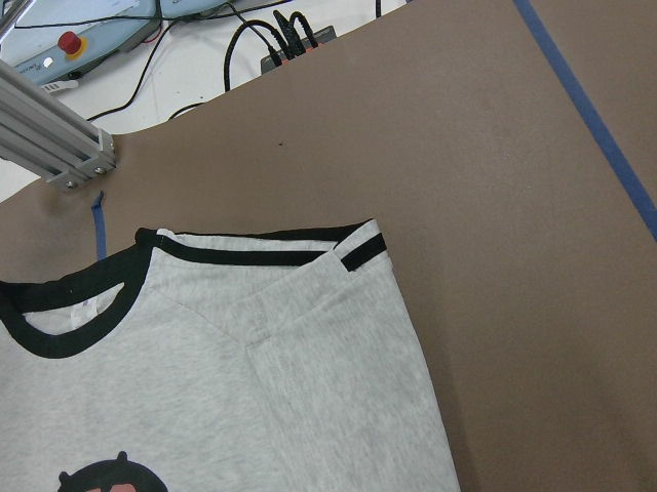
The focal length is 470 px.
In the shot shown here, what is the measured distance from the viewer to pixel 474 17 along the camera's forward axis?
0.377 meters

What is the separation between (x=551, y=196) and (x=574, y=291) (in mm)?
65

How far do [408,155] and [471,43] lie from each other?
105mm

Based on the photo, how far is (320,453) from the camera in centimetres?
30.4

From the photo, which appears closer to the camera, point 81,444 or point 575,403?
point 575,403

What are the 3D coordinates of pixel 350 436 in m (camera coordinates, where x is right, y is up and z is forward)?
(0.013, -0.123, 0.303)

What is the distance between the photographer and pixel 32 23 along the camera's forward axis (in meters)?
0.708

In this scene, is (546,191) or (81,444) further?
(81,444)

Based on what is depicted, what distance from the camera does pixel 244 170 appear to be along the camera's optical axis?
402mm

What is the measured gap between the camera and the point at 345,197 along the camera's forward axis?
0.364 metres

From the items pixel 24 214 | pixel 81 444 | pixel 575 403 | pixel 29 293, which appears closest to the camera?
pixel 575 403

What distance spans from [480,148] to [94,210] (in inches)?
13.52

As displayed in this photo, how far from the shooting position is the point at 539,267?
0.301 metres

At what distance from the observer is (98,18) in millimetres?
662

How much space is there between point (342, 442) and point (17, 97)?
338 millimetres

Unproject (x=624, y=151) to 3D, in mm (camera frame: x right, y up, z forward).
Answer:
(191, 61, 307)

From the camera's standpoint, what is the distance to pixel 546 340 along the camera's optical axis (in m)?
0.286

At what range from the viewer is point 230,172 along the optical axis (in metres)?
0.406

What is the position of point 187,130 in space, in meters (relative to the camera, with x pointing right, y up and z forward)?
(-0.131, 0.105, 0.437)

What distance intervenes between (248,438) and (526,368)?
0.186 metres

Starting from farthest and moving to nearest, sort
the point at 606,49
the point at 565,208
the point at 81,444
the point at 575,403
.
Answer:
the point at 81,444 > the point at 606,49 > the point at 565,208 > the point at 575,403

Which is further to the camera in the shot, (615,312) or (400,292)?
(400,292)

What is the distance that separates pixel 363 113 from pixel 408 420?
234 millimetres
